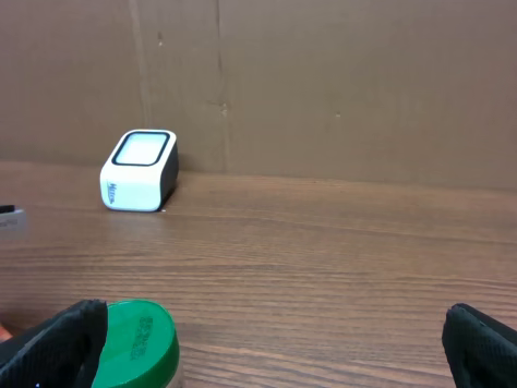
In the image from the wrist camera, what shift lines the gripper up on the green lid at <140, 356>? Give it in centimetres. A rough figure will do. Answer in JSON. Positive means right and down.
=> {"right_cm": -7, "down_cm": 8}
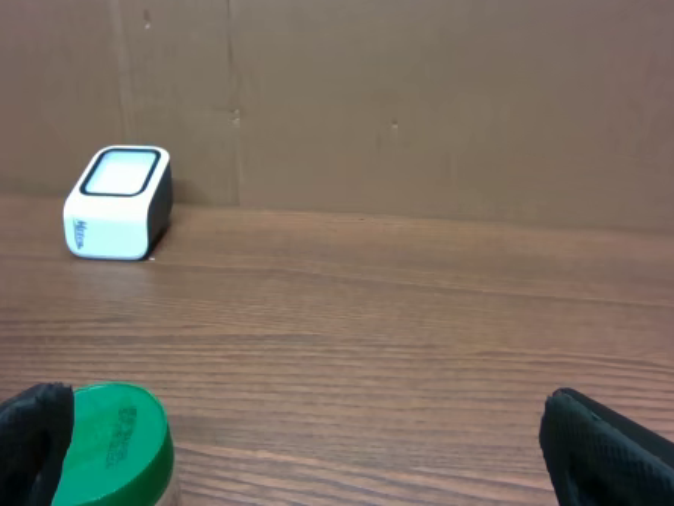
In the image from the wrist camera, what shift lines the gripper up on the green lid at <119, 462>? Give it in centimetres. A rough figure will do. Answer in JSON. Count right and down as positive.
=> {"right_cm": -7, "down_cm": 8}
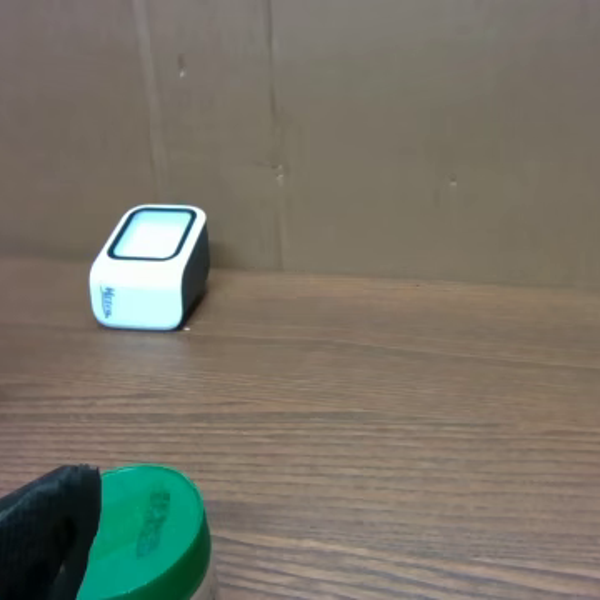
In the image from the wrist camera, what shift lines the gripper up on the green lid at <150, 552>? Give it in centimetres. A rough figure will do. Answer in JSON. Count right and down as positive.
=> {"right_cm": -8, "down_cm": 10}
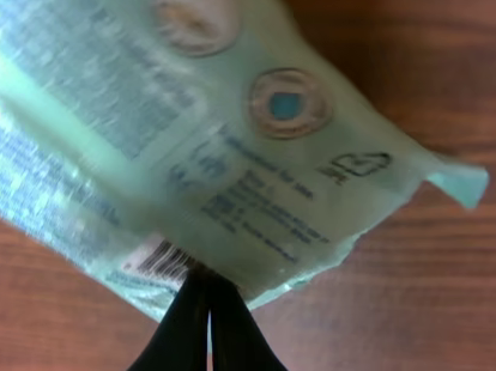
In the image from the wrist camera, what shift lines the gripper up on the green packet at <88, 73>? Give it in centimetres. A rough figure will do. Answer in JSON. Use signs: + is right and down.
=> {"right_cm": -2, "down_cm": -6}
